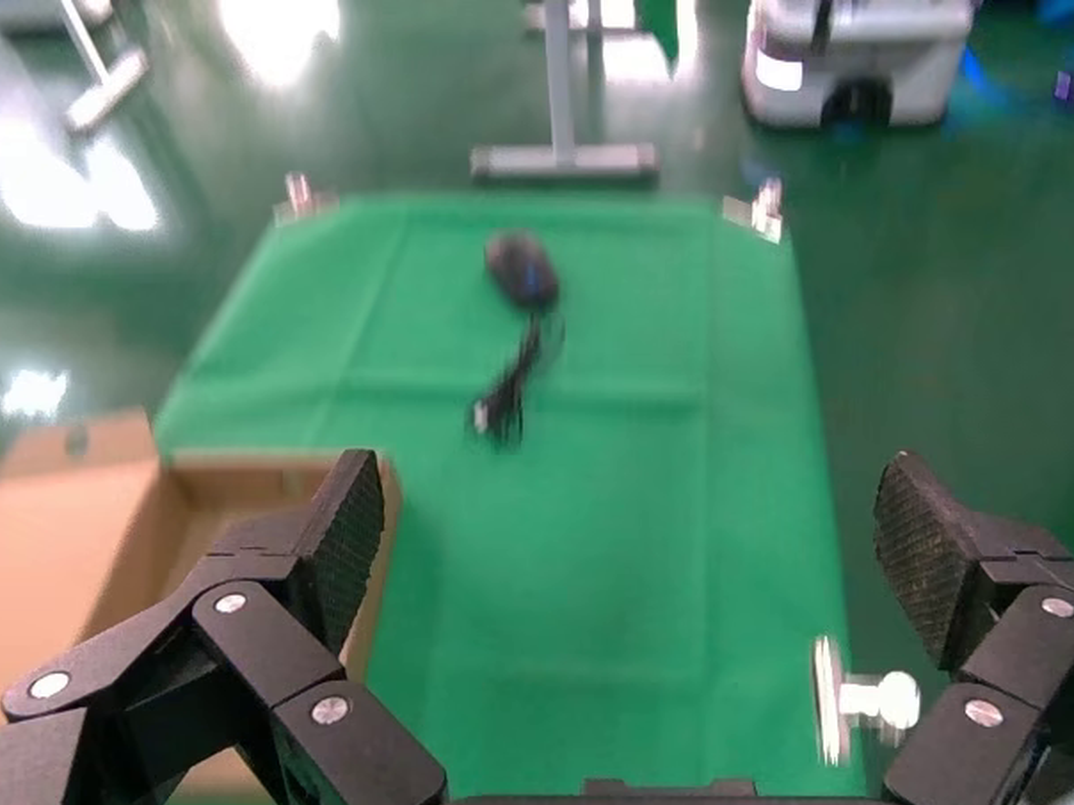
At what distance from the camera does the black mouse appear?
(A) 1609 mm
(B) 769 mm
B
Looking at the picture, what's the actual width of the black mouse?
(A) 30 mm
(B) 111 mm
(C) 57 mm
C
